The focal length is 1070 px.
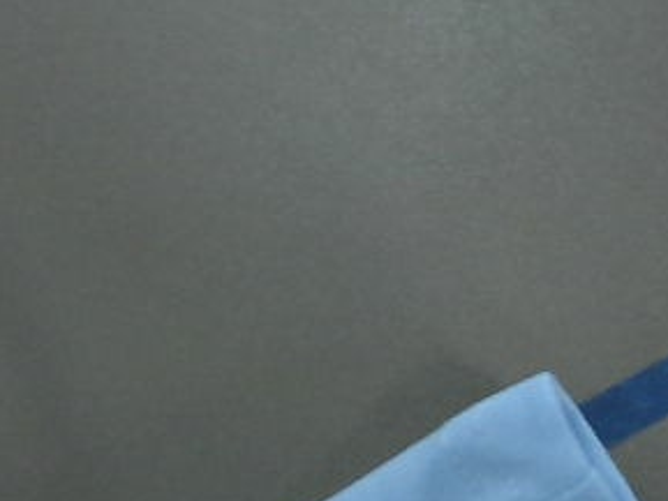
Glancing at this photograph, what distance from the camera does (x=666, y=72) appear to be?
220 millimetres

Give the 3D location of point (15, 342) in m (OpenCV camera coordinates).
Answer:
(-0.064, 0.019, 0.219)

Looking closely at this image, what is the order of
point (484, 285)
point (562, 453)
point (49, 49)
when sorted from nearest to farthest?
1. point (562, 453)
2. point (484, 285)
3. point (49, 49)

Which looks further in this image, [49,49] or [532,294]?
[49,49]

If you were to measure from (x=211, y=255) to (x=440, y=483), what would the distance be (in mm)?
66

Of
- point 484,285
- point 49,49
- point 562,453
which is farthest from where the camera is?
point 49,49

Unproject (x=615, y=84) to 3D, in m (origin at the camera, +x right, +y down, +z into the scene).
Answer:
(0.059, -0.035, 0.220)

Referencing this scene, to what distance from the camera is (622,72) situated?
221 millimetres

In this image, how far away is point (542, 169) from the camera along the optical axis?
217 millimetres

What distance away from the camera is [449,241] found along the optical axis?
0.215 metres

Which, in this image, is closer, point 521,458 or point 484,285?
point 521,458

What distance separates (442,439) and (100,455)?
6.7 cm

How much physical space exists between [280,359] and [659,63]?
0.099m

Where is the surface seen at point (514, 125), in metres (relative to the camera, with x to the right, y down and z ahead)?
(0.037, -0.026, 0.220)

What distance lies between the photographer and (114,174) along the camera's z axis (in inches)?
8.93

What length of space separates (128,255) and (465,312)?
0.229ft

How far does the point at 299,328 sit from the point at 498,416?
44 millimetres

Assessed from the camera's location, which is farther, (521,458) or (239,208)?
(239,208)

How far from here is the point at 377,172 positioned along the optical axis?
0.724 feet

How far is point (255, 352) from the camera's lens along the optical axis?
0.698ft

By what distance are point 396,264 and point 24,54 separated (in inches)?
3.72

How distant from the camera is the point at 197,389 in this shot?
212mm

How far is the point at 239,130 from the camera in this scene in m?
0.227
